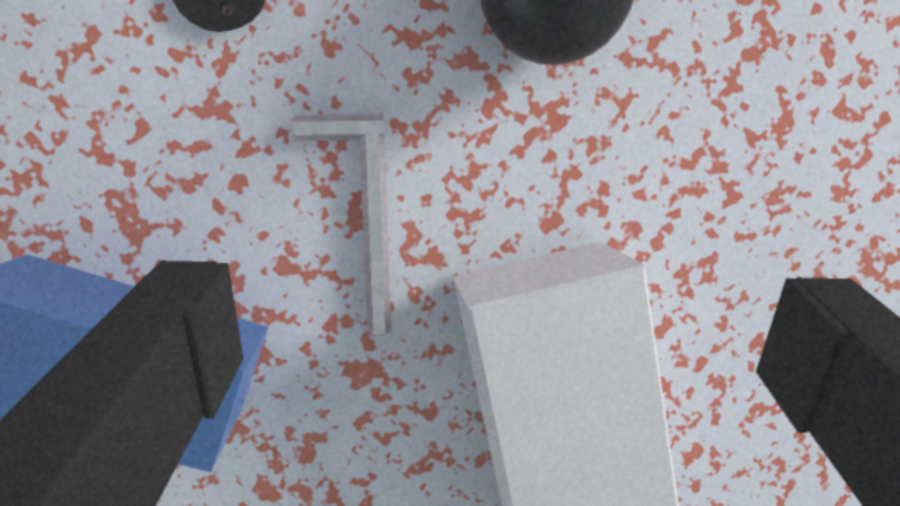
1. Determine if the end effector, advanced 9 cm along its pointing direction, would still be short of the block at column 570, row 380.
no
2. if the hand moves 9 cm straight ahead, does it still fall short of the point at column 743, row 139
yes
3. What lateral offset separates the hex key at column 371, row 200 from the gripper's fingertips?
3.4 cm left
